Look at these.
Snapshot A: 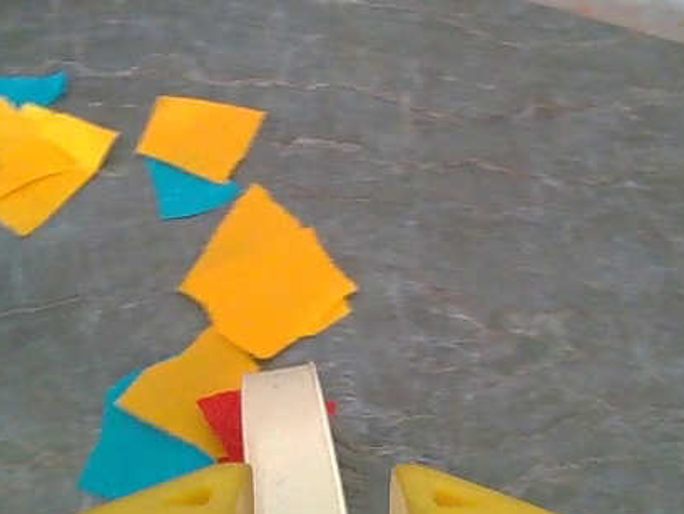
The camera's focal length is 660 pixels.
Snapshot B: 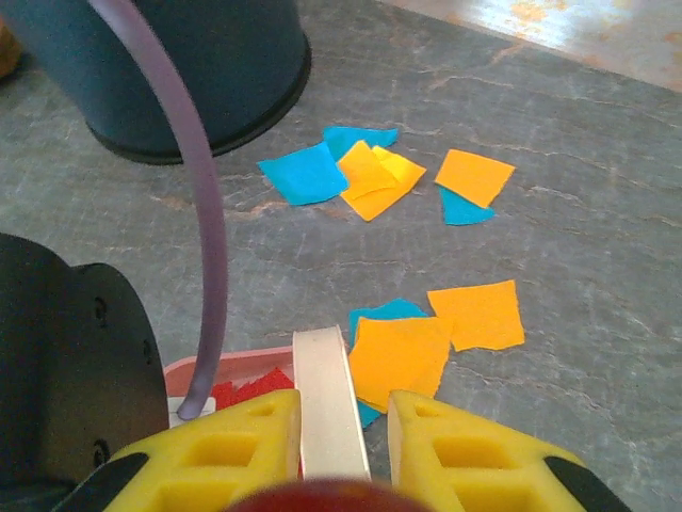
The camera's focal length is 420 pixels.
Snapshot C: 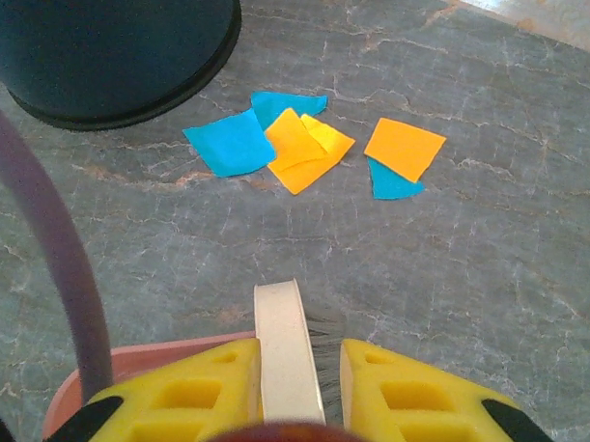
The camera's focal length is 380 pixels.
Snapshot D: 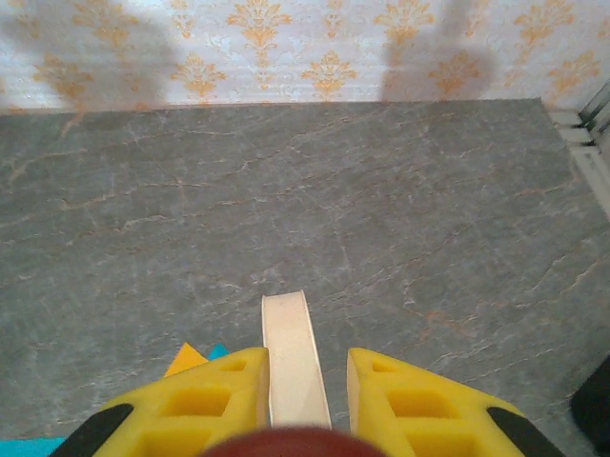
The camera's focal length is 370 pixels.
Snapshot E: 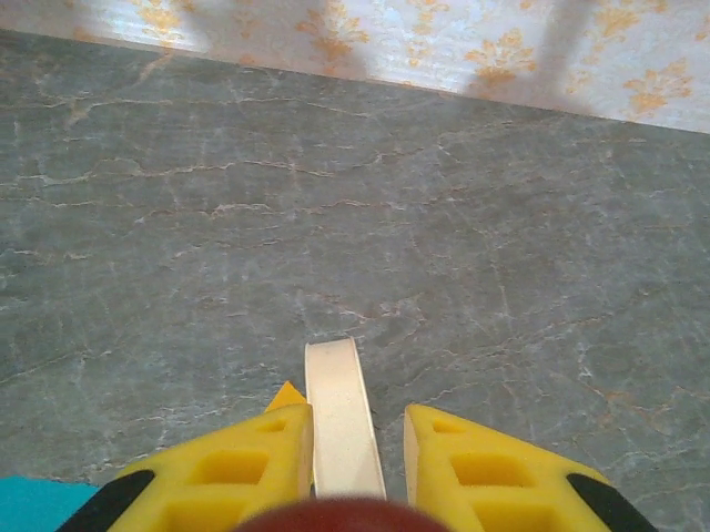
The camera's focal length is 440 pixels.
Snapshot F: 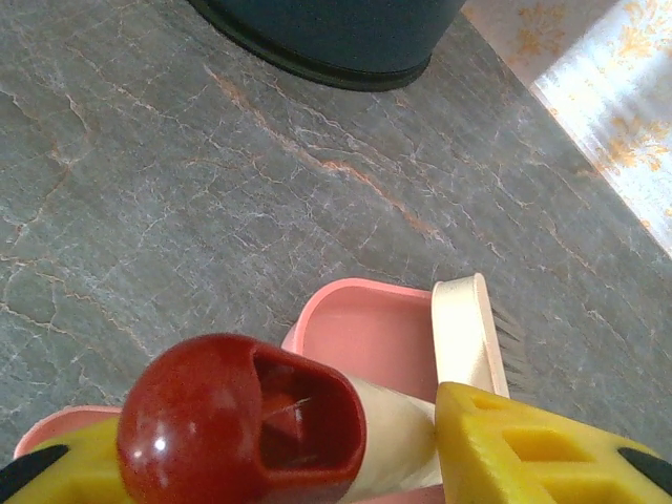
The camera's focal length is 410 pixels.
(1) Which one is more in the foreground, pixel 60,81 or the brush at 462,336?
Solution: The brush at 462,336
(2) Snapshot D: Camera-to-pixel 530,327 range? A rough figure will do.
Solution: 311mm
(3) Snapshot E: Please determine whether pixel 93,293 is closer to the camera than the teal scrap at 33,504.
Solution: No
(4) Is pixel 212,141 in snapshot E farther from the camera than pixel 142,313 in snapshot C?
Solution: Yes
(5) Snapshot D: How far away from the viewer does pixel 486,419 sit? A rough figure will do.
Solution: 60mm
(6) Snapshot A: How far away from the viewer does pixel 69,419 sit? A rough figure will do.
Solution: 245mm
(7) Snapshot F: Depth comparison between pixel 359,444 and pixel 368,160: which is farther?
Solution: Pixel 368,160
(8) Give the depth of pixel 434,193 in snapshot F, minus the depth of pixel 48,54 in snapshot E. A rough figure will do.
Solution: -65mm
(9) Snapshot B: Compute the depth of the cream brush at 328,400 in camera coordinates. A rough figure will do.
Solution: 156mm
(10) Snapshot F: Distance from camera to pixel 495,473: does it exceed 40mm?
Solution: Yes
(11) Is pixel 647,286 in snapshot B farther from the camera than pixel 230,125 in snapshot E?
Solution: No
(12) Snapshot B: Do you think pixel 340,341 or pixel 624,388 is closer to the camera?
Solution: Pixel 340,341
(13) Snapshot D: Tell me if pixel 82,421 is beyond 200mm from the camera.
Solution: Yes
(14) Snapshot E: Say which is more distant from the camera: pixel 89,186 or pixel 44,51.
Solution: Pixel 44,51
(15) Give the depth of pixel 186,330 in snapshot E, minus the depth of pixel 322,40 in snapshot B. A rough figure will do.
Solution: -171mm
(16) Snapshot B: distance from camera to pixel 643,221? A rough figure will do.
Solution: 301mm
